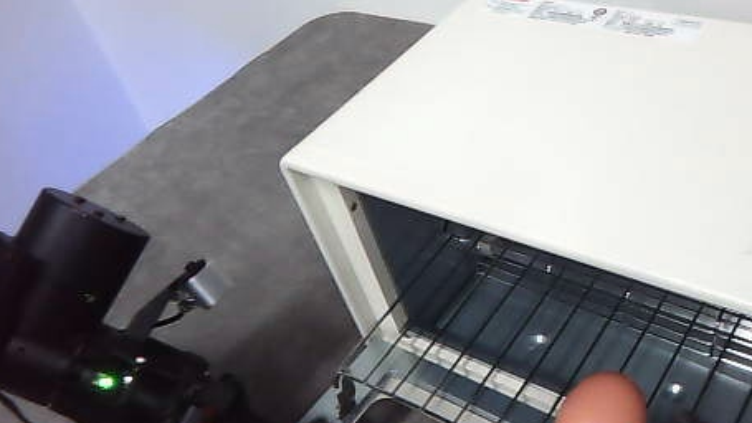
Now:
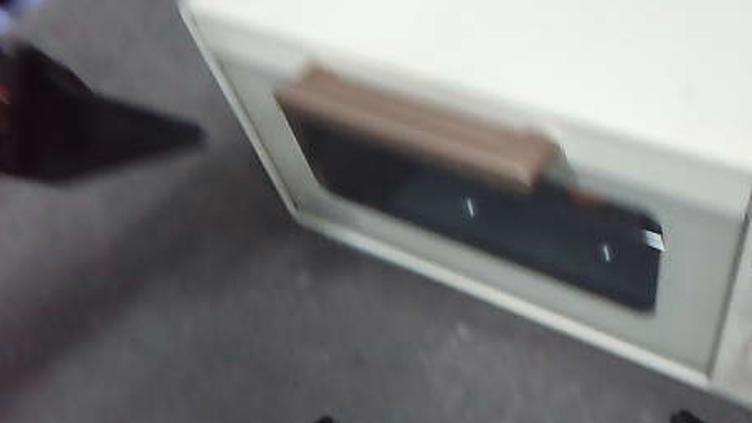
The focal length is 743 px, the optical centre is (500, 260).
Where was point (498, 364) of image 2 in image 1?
out of view
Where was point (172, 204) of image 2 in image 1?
[255, 331]
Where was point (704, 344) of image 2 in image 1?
out of view
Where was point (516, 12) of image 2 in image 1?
[585, 171]
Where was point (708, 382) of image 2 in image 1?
out of view
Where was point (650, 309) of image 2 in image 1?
out of view
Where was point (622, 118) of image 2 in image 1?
[688, 276]
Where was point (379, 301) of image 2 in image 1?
out of view
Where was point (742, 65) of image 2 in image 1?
out of view
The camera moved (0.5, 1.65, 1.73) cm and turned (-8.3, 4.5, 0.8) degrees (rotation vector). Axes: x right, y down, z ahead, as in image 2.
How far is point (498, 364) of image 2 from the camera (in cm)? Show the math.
Match in image 1: out of view, so can't triangulate
Depth by eye ≈ 46.0 cm
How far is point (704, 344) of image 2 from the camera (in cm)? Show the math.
Match in image 1: out of view, so can't triangulate
Depth by eye ≈ 38.0 cm
